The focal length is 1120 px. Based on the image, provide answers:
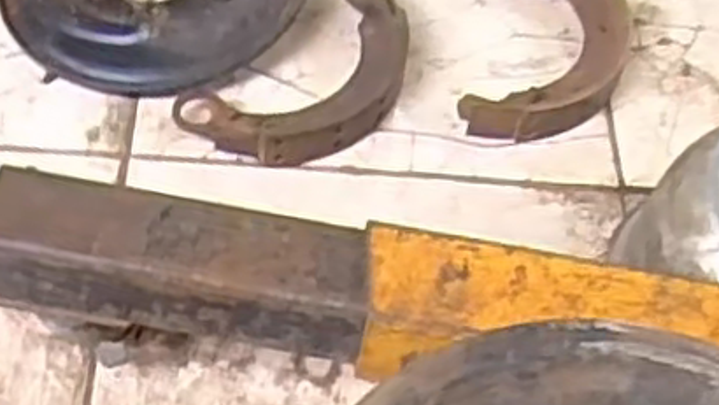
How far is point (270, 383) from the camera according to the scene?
2.550 feet

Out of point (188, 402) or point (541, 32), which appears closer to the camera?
point (188, 402)

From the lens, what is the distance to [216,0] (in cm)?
93.4

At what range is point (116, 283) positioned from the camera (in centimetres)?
63.6

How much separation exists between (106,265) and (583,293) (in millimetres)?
275

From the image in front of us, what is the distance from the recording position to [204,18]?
3.025 feet

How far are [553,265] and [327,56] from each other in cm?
36.5

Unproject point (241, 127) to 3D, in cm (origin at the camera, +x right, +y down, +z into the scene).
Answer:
(-9.2, -5.9, 86.9)

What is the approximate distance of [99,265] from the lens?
632 mm

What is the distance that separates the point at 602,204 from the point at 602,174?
0.03 metres

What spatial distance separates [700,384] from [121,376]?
442 millimetres

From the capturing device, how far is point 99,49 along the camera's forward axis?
2.994 ft

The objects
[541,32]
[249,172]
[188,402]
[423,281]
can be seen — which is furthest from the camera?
[541,32]

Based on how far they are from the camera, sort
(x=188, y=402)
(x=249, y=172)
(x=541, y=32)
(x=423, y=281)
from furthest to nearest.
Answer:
(x=541, y=32) > (x=249, y=172) > (x=188, y=402) > (x=423, y=281)

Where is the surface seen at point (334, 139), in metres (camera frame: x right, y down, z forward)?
(-0.020, -0.050, 0.892)

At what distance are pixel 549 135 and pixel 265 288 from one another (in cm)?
38.3

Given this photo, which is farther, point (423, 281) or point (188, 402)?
point (188, 402)

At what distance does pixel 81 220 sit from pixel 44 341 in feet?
0.54

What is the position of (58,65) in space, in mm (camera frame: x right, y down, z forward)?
(-249, -113, 918)

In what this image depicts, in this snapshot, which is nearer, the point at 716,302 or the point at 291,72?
the point at 716,302

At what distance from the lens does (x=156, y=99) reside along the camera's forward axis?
2.978 ft

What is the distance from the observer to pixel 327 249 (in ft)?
2.14

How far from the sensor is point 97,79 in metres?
0.91
